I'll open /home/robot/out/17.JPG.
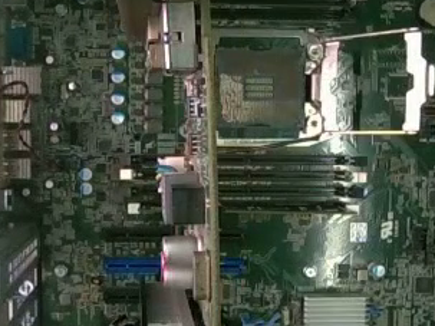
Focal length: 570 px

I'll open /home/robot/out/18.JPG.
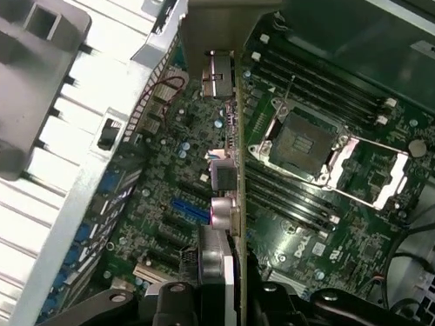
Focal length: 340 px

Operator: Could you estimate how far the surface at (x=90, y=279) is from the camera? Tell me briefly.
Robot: Around 14.2 inches.
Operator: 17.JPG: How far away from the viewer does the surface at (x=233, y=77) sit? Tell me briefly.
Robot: Maybe 14.6 inches.
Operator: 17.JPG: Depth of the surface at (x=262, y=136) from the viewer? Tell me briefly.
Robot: It's about 14.8 inches away.
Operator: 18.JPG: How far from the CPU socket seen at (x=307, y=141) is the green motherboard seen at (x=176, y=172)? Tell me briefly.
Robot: Straight line: 5.7 inches.
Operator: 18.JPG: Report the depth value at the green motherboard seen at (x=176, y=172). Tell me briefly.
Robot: I'd say 14.5 inches.
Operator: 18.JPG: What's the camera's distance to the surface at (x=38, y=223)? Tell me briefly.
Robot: The surface at (x=38, y=223) sits about 15.2 inches away.
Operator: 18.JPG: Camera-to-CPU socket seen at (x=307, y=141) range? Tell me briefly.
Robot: Approximately 14.6 inches.
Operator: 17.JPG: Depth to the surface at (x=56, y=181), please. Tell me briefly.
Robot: The surface at (x=56, y=181) sits about 14.2 inches away.
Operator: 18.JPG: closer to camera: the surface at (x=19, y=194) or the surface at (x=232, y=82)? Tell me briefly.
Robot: The closer one is the surface at (x=232, y=82).
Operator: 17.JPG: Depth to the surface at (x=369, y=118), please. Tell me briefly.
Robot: 15.2 inches.
